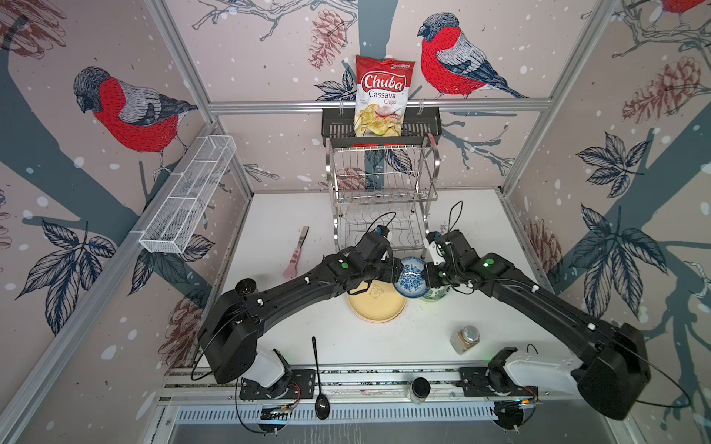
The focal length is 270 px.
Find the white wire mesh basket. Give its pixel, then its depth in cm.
(170, 229), 71.3 cm
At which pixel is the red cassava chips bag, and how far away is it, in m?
(382, 84), 0.843 m
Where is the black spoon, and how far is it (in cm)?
(322, 406), 70.8 cm
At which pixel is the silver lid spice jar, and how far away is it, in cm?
(465, 339), 72.7 cm
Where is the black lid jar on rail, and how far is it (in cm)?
(419, 390), 64.7 cm
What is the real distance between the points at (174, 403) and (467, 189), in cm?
130.8
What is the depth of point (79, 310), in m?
0.52
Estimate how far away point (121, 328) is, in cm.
63.2
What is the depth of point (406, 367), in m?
0.78
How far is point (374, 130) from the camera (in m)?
0.89
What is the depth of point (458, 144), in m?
1.11
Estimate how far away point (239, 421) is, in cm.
69.3
